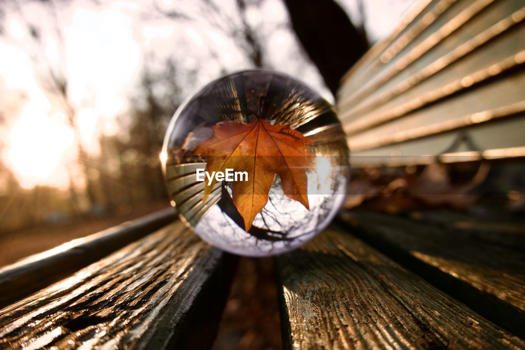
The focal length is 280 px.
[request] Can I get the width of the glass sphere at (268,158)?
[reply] ~80 mm
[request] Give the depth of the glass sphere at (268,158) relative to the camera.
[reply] ~115 mm
